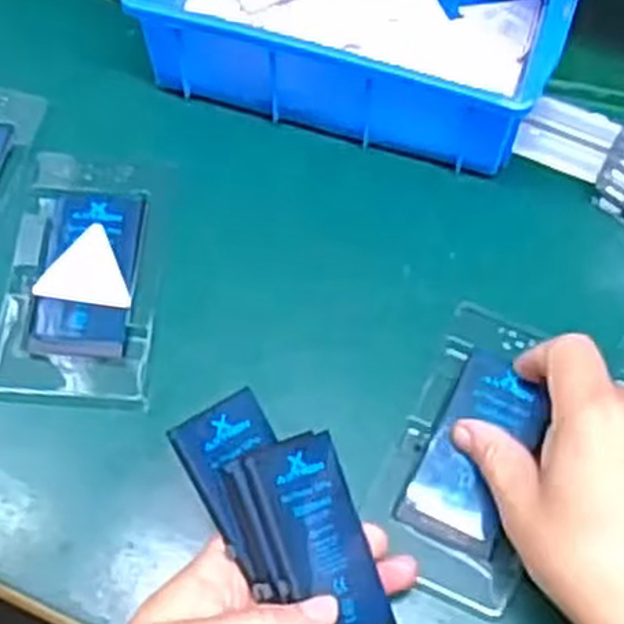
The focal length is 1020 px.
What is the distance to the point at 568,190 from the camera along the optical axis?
0.50 meters

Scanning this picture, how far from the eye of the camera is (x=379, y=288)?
479 millimetres

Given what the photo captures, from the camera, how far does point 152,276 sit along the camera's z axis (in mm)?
479

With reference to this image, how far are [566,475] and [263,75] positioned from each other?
240mm

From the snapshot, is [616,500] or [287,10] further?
[287,10]

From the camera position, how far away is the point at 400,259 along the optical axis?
19.11 inches

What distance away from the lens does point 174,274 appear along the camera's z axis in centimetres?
47.9

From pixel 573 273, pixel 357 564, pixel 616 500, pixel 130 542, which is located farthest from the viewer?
pixel 573 273

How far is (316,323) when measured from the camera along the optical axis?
0.47 meters

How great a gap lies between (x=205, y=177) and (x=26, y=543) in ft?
0.64

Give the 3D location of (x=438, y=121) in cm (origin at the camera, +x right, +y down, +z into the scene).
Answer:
(5.8, -8.6, 46.8)

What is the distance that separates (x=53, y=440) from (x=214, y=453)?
10.0cm

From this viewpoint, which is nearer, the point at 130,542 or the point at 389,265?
the point at 130,542

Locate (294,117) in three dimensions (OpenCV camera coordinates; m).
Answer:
(-0.009, -0.096, 0.510)

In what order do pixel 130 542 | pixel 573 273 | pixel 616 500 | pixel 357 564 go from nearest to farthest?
pixel 616 500, pixel 357 564, pixel 130 542, pixel 573 273

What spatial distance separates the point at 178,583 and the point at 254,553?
1.22 inches

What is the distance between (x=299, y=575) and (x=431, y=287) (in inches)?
6.37

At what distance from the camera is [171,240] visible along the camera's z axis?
0.49m

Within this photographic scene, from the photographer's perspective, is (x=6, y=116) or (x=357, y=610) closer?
(x=357, y=610)

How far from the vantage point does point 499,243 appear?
1.595 feet

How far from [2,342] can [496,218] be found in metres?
0.24

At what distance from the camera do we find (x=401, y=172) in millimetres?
510

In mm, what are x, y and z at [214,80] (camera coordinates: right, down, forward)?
(-48, -112, 504)
